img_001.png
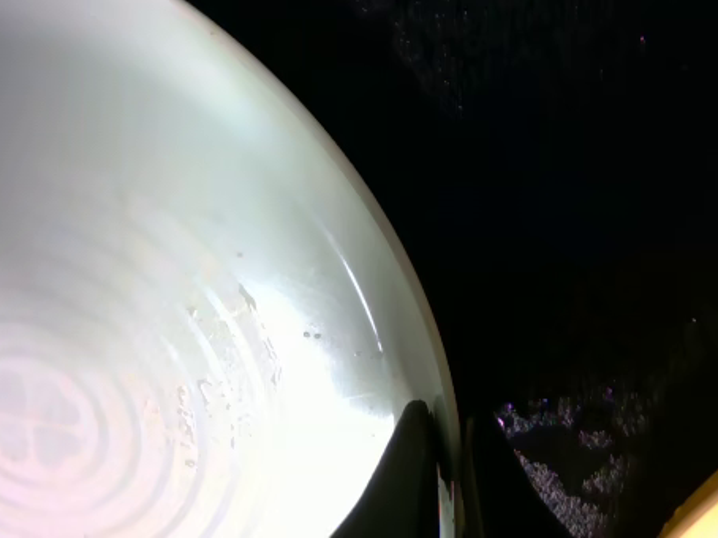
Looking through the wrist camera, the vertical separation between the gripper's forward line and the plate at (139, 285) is 0.024 metres up.
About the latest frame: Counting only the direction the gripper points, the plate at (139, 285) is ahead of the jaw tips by 0.015 metres.
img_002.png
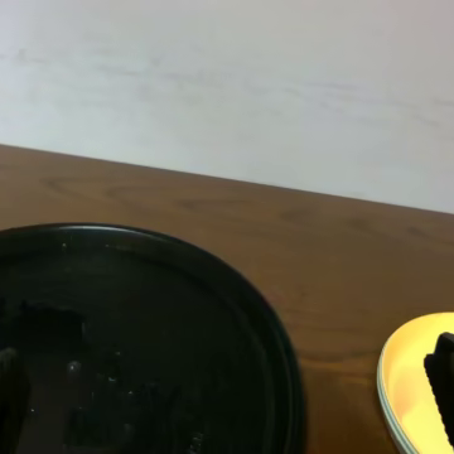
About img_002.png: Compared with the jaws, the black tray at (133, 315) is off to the left.
